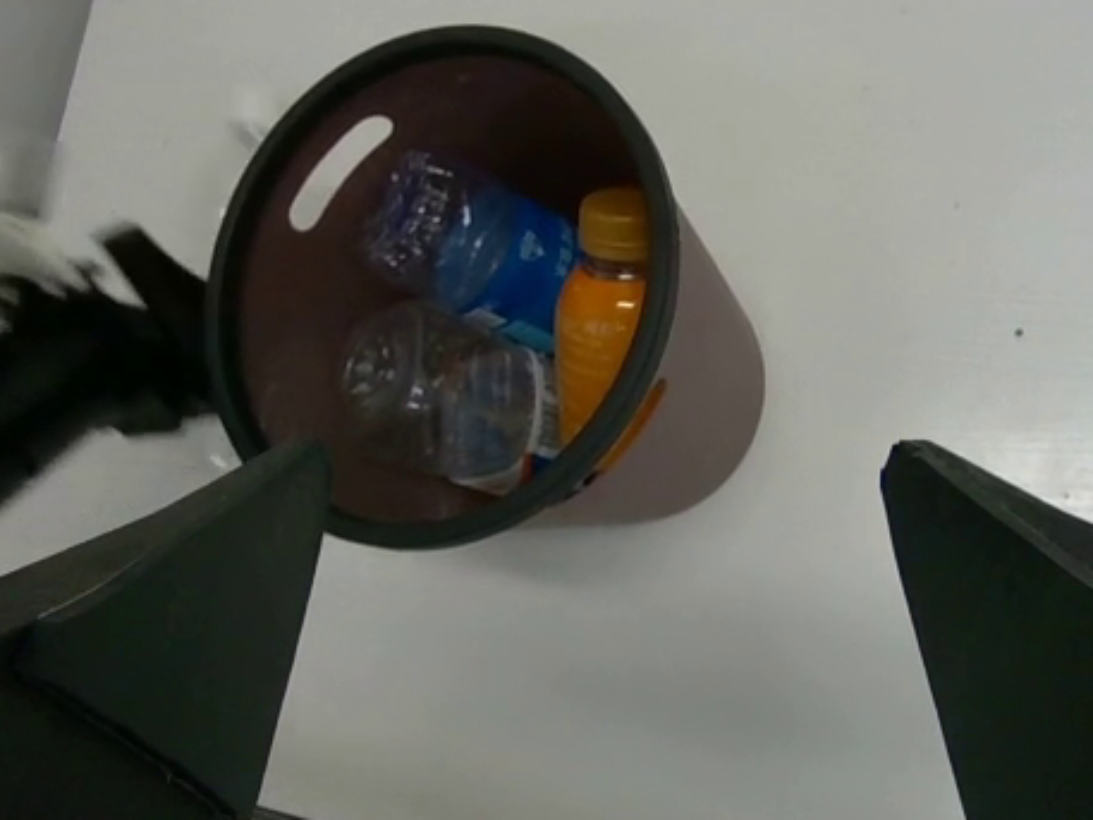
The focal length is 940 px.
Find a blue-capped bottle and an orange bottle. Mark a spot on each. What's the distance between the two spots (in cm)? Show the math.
Blue-capped bottle: at (450, 235), depth ≈ 40.4 cm
Orange bottle: at (599, 307), depth ≈ 38.6 cm
Difference in the image plane ≈ 7.1 cm
Depth difference = 40.4 - 38.6 = 1.8 cm
Total distance = √(difference in the image plane² + depth difference²) = √(7.1² + 1.8²) = 7.3 cm
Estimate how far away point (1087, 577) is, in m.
0.089
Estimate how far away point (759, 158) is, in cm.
57.4
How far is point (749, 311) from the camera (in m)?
0.552
